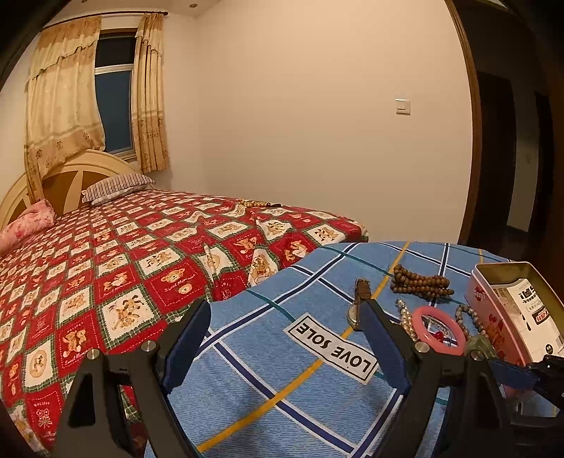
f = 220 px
What depth does the camera see the red patchwork quilt seen at (105, 282) at? Roughly is fine.
~29 centimetres
What depth does the camera see pixel (279, 168) at? Roughly is fine.
~161 centimetres
What depth does the camera see pixel (354, 404) at? Roughly is fine.
~13 centimetres
What depth does the camera see pixel (162, 159) at? Roughly is fine.
~175 centimetres
What depth does the camera see pixel (355, 376) at? Roughly is fine.
~16 centimetres
What depth does the camera see pixel (360, 376) at? Roughly is fine.
~16 centimetres
The red patchwork quilt seen at (105, 282) and pixel (355, 376): distance? Roughly is fine.
~41 centimetres
